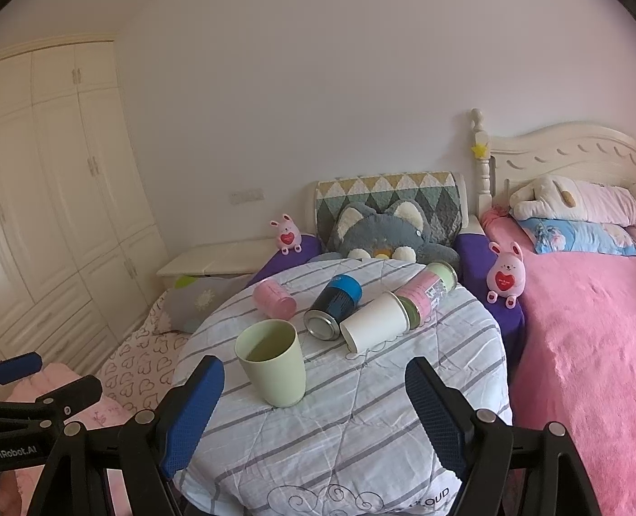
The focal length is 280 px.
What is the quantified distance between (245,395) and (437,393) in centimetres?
35.0

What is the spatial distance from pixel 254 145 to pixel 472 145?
115.9cm

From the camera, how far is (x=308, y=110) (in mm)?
1315

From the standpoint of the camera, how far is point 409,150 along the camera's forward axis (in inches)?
49.17

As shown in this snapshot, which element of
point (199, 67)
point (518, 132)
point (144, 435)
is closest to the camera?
point (144, 435)

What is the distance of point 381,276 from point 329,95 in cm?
108.4

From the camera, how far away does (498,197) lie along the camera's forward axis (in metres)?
1.139

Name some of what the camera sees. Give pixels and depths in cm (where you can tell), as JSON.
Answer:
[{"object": "quilt-covered round table", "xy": [341, 421], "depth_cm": 29.8}, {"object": "bed", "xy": [599, 339]}, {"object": "cat cushion", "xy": [387, 235], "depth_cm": 109.1}]

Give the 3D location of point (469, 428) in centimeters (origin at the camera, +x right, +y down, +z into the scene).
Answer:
(4.6, 5.0, 6.3)

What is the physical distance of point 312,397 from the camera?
0.342m

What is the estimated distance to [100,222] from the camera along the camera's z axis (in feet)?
5.042

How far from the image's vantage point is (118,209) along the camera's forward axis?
1.690 metres

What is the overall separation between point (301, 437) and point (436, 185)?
1.150 metres

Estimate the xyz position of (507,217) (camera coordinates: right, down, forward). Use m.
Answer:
(0.900, -0.217, 1.108)

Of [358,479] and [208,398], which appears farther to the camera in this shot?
[358,479]

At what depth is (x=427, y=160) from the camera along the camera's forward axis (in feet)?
4.069

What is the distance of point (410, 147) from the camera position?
1.239 metres

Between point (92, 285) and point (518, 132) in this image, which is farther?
point (92, 285)
